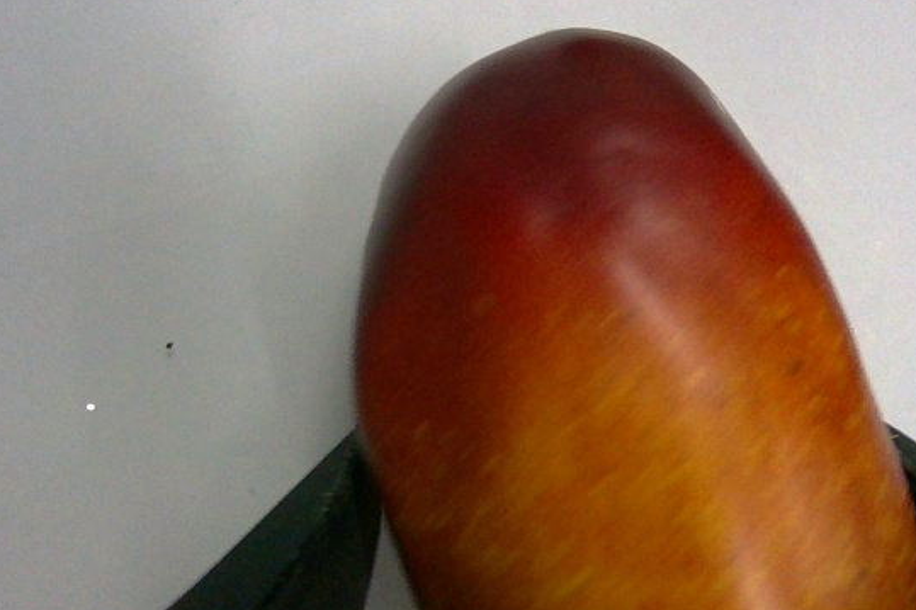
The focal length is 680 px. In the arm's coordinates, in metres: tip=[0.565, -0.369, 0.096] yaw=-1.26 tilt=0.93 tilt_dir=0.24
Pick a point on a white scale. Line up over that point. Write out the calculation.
White scale: at (179, 111)
Where the gripper would land: (610, 431)
Gap right in the image ≈ -0.074 m
Gap up in the image ≈ 0.057 m
Image right, in the arm's axes = (cos(yaw), sin(yaw)) = (cos(-1.26), sin(-1.26)) = (0.306, -0.952)
Image up, in the arm's axes = (-sin(yaw), cos(yaw)) = (0.952, 0.306)
Move = gap right · image right + gap up · image up = -0.074 · (0.306, -0.952) + 0.057 · (0.952, 0.306) = (0.032, 0.088) m
Target = tip + move = (0.565, -0.369) + (0.032, 0.088) = (0.597, -0.281) m
Length of the move = √(0.032² + 0.088²) = 0.094 m
Lined up to begin with (within 0.02 m)? 0.094 ≥ 0.02, so no
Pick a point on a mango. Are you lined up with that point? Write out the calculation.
Mango: at (619, 398)
Where the gripper would land: (610, 431)
Gap right in the image ≈ -0.006 m
Gap up in the image ≈ -0.003 m
Image right, in the arm's axes = (cos(yaw), sin(yaw)) = (cos(-1.26), sin(-1.26)) = (0.306, -0.952)
Image up, in the arm's axes = (-sin(yaw), cos(yaw)) = (0.952, 0.306)
Move = gap right · image right + gap up · image up = -0.006 · (0.306, -0.952) + (-0.003) · (0.952, 0.306) = (-0.005, 0.005) m
Target = tip + move = (0.565, -0.369) + (-0.005, 0.005) = (0.560, -0.364) m
Length of the move = √((-0.005)² + 0.005²) = 0.007 m
Lined up (within 0.02 m)? 0.007 < 0.02, so yes
